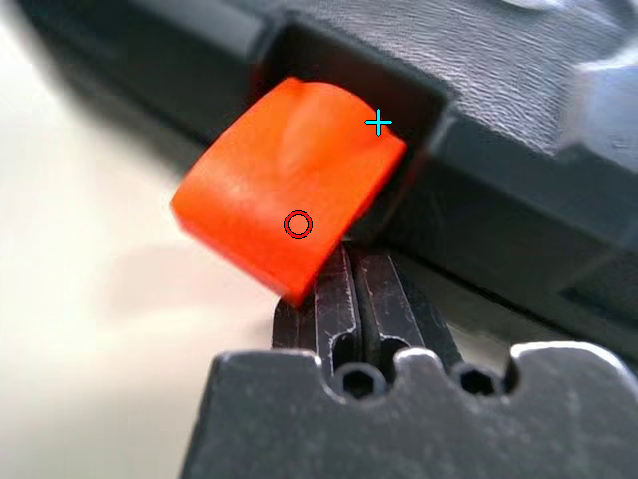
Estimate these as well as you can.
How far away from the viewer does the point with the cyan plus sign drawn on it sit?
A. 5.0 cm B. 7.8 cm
B. 7.8 cm

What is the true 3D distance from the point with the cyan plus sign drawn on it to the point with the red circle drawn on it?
2.7 cm

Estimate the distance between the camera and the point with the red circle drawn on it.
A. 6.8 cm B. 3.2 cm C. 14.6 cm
A. 6.8 cm

